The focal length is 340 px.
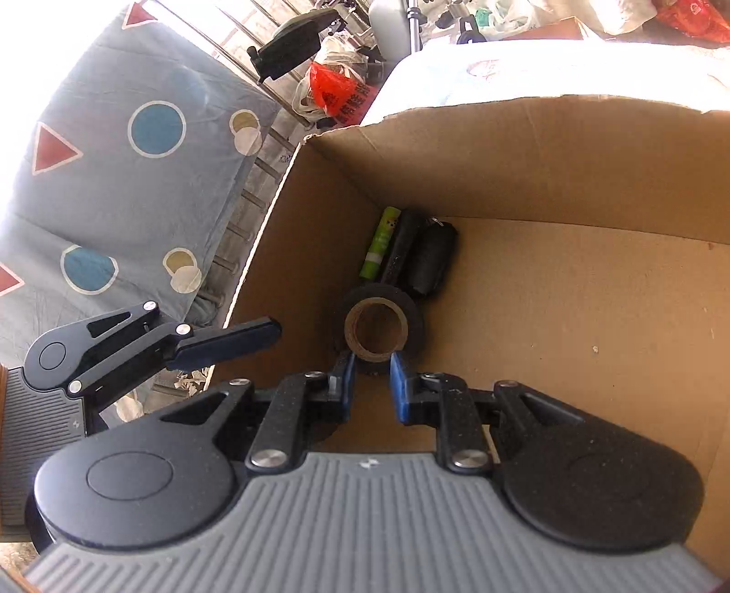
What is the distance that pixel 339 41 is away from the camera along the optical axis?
4.172ft

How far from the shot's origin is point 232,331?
16.5 cm

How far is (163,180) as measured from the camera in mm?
1058

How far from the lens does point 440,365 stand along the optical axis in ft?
0.83

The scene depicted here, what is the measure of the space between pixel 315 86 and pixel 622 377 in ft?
4.21

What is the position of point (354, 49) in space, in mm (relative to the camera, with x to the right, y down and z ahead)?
(-71, -969, 1210)

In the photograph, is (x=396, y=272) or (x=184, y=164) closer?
(x=396, y=272)

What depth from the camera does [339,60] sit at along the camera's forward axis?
1.19 m

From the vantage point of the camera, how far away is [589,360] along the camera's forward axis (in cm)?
19.1

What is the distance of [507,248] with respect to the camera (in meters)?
0.25

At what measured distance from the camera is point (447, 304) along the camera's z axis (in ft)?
0.88

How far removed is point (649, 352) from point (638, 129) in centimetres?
14.1

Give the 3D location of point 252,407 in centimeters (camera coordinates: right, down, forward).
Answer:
(-3.0, 3.3, 7.9)

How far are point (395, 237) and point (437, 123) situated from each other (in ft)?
0.40

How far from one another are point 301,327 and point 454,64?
36.3cm

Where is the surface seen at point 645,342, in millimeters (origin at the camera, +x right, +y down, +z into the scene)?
(182, 43, 170)

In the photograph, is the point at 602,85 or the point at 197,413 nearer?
the point at 197,413

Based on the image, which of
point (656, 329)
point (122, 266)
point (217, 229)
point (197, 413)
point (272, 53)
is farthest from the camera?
point (217, 229)

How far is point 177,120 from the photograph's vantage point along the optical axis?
103.2cm

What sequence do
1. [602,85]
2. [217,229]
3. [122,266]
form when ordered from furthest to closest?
[217,229], [122,266], [602,85]

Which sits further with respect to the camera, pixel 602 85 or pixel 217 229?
pixel 217 229

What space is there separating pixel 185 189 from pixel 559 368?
1315 millimetres

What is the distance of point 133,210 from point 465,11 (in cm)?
134.6
